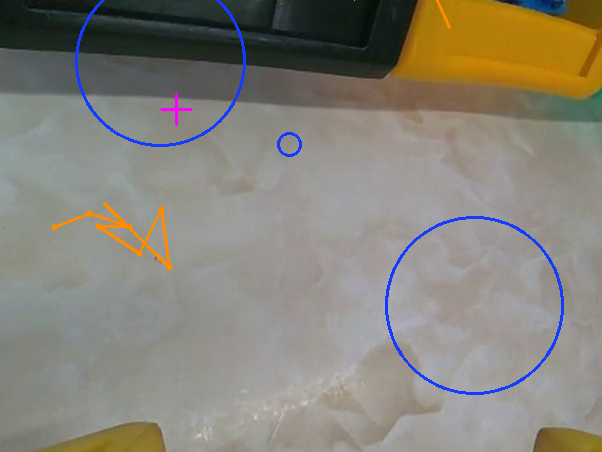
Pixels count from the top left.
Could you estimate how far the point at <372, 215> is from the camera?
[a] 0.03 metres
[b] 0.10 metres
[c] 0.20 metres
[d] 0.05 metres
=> c
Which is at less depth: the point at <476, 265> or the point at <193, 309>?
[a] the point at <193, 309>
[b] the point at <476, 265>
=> a
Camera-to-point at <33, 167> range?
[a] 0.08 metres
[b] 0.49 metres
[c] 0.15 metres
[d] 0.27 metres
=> c
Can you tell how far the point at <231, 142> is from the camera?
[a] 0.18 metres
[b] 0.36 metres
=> a
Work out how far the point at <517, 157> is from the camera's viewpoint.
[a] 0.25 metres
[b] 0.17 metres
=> a
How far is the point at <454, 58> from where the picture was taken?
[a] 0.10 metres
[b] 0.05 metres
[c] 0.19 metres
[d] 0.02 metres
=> c
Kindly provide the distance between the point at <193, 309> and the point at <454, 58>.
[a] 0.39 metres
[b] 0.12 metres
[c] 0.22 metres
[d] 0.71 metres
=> b
